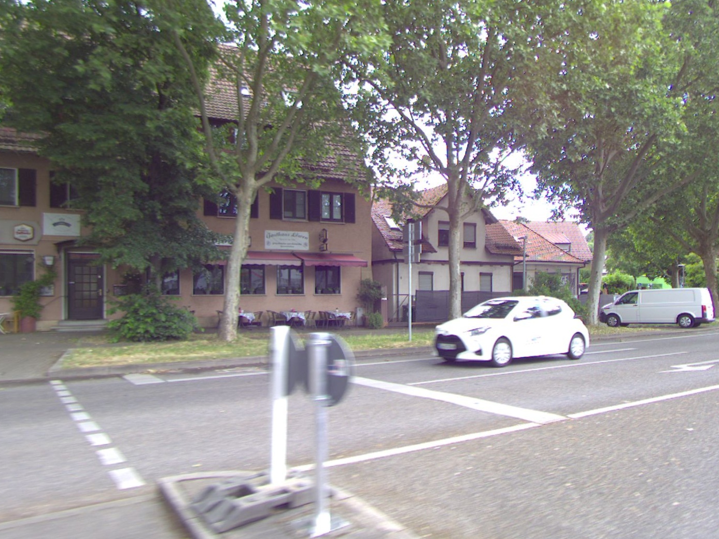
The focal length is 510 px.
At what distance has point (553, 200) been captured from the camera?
1413 inches

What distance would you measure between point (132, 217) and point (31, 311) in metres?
6.67

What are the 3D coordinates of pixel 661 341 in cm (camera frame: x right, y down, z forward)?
(938, 216, 1554)

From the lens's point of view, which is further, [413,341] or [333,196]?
[333,196]

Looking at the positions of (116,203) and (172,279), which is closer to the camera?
(116,203)

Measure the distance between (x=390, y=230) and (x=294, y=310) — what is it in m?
7.33

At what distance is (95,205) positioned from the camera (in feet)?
48.5

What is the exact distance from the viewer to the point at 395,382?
8.38 meters

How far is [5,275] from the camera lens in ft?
62.6

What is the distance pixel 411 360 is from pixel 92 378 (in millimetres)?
6505

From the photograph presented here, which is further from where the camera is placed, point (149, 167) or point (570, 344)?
point (149, 167)

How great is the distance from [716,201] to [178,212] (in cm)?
3051

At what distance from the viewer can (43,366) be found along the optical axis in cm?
1080

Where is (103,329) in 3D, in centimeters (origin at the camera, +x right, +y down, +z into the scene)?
(-935, 212, 1891)

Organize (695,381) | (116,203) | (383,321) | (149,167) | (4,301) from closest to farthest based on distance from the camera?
(695,381) → (116,203) → (149,167) → (4,301) → (383,321)

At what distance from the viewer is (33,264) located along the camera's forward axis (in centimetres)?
1930

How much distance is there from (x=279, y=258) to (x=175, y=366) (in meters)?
10.3

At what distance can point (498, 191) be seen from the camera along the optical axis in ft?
74.0

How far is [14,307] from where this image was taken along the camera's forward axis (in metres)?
18.9

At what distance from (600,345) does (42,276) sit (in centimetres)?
1907

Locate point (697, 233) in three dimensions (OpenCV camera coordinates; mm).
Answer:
(21527, -2194, 32014)

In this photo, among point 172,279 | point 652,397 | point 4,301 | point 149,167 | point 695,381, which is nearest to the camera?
point 652,397

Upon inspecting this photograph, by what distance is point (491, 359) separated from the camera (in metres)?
11.5
